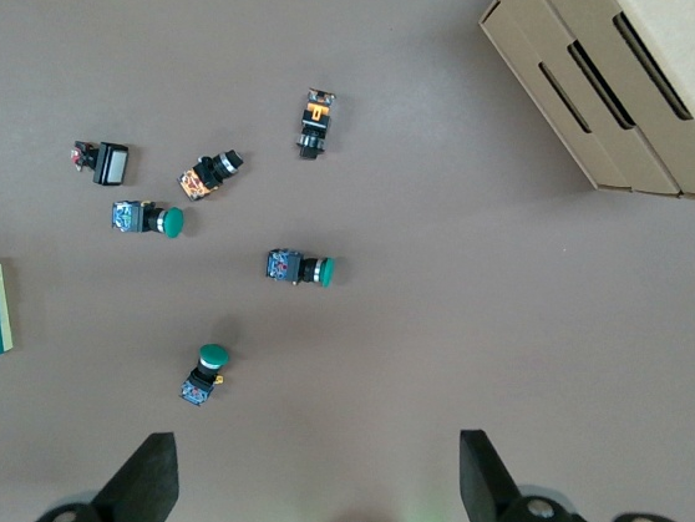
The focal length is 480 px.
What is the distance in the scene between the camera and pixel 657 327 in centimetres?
60.6

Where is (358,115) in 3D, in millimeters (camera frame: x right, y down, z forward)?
(13, -174, 576)

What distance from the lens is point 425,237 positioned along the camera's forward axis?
601 mm

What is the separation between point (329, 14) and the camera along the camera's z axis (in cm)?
55.5

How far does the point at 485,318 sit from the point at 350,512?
1.123 ft

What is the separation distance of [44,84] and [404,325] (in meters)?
0.539

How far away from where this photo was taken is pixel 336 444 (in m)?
0.666

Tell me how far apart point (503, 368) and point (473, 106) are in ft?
1.094

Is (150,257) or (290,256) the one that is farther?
(150,257)

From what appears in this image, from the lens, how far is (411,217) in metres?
0.597

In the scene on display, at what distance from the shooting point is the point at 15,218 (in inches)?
24.59

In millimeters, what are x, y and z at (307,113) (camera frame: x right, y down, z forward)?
(-46, -167, 548)

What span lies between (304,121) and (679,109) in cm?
35.7

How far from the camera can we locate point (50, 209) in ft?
2.035

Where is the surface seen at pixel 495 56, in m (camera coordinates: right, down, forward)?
(0.171, -0.236, 0.554)

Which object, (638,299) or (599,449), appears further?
(599,449)

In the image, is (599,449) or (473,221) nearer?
(473,221)

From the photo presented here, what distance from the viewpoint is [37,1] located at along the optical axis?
57.1 cm

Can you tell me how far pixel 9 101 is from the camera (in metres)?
0.595

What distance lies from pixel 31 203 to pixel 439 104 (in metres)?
0.530

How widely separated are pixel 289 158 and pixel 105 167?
0.717ft
